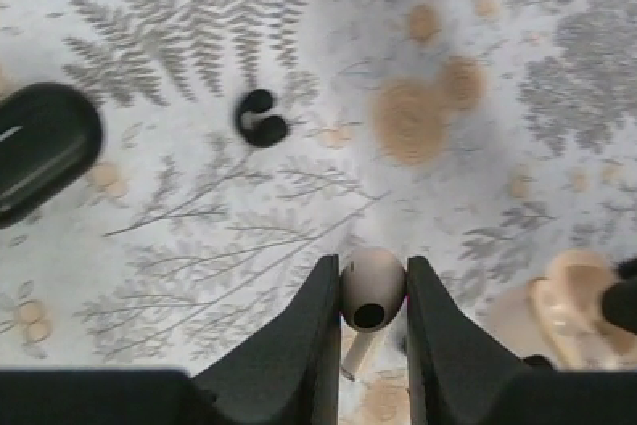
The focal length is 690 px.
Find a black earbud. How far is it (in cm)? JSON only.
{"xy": [263, 129], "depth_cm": 31.5}
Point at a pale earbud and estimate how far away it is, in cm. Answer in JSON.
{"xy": [372, 274], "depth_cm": 14.2}
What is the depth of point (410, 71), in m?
0.37
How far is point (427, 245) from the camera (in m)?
0.36
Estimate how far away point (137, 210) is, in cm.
29.3
